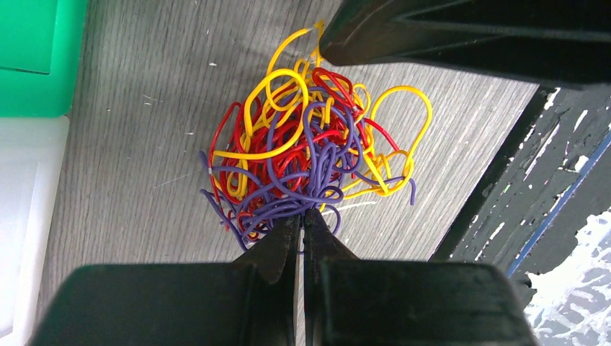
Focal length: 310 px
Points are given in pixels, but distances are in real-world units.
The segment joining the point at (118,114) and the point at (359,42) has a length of 11 centimetres.
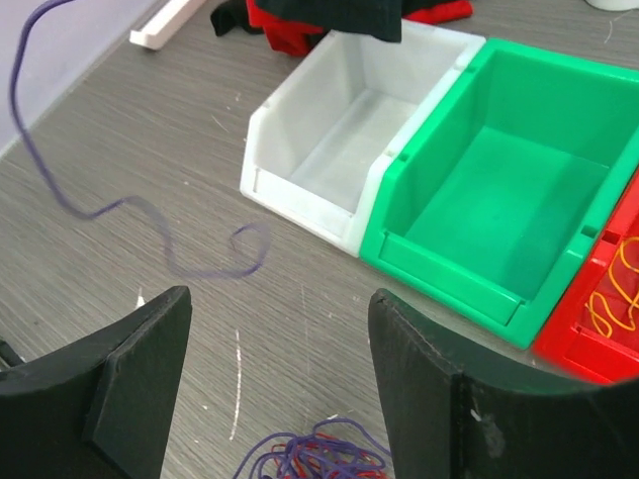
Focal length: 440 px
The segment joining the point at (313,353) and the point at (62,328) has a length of 23 centimetres.
